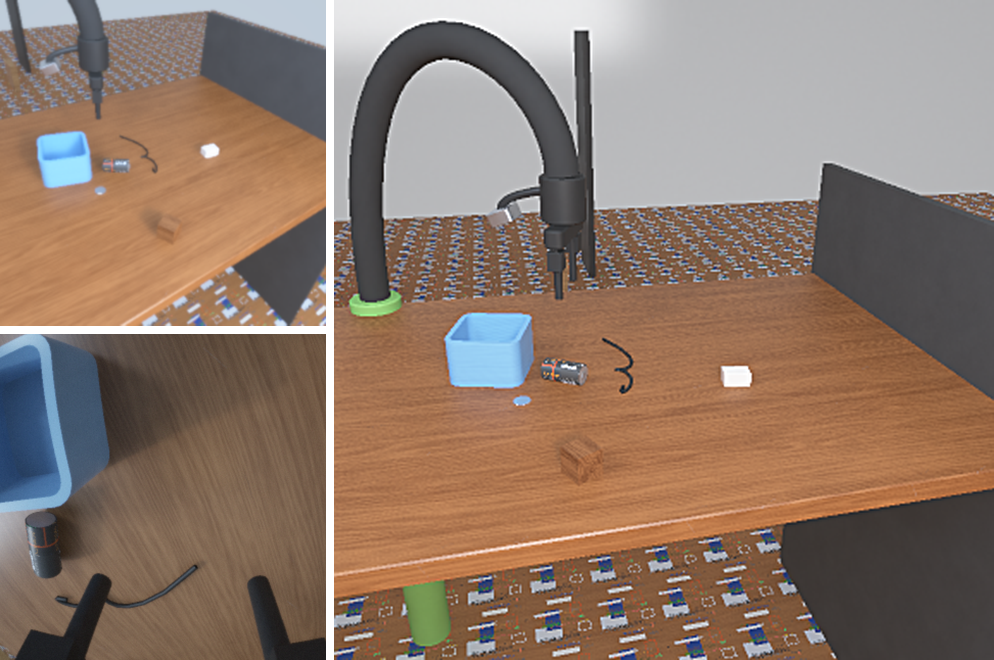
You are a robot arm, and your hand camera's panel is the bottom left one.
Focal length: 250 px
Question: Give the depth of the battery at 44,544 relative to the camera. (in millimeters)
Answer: 215 mm

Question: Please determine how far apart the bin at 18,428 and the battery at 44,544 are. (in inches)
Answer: 4.3 in

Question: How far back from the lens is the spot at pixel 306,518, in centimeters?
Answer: 20.4 cm

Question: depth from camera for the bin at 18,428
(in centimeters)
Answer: 20.4 cm

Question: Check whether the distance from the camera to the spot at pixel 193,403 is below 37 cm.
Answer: yes

